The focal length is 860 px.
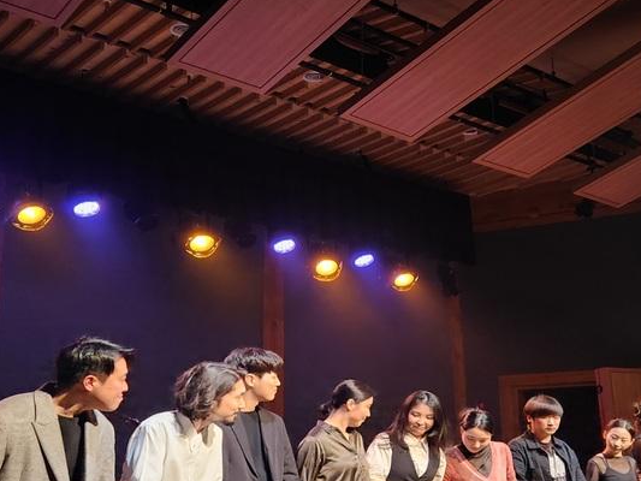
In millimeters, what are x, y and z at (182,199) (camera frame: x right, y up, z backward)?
(-1076, 321, -6752)

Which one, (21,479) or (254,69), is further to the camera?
(254,69)

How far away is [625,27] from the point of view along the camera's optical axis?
616 cm

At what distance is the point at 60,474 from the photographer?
2.65 meters

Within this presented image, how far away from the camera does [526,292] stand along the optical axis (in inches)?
345

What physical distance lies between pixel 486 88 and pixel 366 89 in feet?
2.67

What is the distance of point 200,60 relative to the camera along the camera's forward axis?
17.4ft

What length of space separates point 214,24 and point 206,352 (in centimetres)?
321

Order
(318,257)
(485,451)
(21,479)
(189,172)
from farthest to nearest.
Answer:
(318,257), (189,172), (485,451), (21,479)

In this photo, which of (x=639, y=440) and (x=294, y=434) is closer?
(x=639, y=440)

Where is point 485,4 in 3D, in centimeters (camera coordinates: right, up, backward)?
(97, 139, -506)

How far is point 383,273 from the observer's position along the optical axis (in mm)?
8640

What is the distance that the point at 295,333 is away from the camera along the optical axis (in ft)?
25.9

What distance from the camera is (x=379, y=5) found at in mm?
5804

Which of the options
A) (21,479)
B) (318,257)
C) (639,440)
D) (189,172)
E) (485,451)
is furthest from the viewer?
(318,257)

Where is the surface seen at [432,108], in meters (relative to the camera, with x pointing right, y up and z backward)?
(0.78, 0.92, -5.97)

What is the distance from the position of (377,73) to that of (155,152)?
70.7 inches

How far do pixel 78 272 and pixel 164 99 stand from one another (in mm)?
1505

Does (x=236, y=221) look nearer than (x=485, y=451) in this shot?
No

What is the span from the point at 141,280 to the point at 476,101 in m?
3.10

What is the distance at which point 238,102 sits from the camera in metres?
6.80

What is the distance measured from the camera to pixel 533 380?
845cm

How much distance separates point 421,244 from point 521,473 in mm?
3861
